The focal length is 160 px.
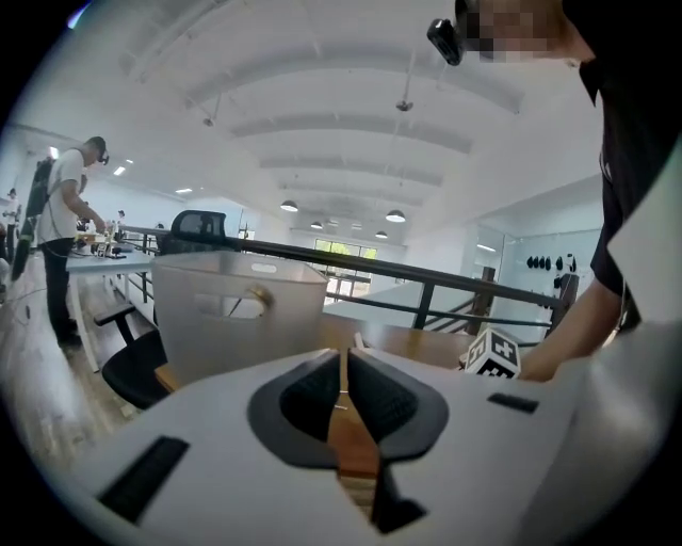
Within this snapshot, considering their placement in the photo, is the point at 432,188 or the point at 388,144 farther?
the point at 432,188

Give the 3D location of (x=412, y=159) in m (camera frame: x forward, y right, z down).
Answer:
(3.192, 1.690, -2.645)

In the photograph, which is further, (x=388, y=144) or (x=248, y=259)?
(x=388, y=144)

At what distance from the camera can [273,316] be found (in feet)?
0.595

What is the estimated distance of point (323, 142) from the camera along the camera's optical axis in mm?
3195

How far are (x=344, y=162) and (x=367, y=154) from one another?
712 millimetres

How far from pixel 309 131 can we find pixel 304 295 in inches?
162.54

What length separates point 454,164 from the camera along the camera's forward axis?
9.454 ft

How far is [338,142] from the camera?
10.286 feet

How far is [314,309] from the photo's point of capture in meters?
0.210

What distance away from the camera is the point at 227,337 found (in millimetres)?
165

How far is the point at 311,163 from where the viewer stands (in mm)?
4034

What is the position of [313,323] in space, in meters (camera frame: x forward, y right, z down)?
(0.217, -0.039, 0.074)

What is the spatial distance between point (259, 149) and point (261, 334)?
17.127 ft

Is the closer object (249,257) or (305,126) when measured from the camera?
(249,257)

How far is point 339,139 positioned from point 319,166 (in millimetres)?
1158

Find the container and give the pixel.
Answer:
(229, 315)

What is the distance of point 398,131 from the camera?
2.516 m
